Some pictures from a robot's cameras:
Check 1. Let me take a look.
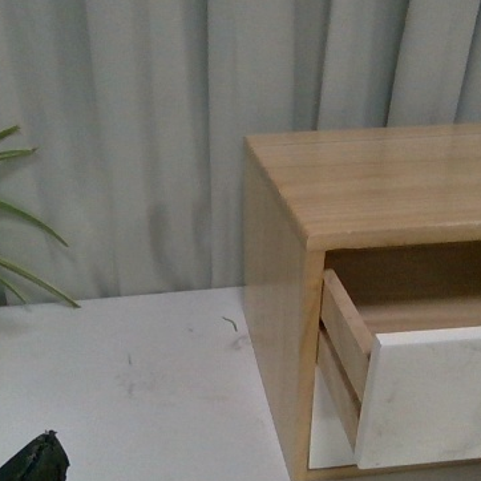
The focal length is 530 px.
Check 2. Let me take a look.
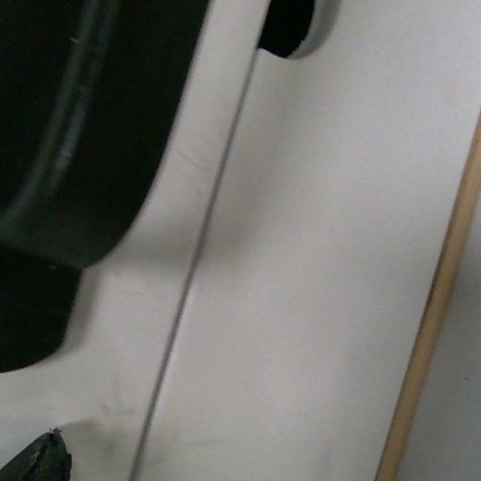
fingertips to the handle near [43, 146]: 6.3 cm
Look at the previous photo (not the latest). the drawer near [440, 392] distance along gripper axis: 11.6 cm
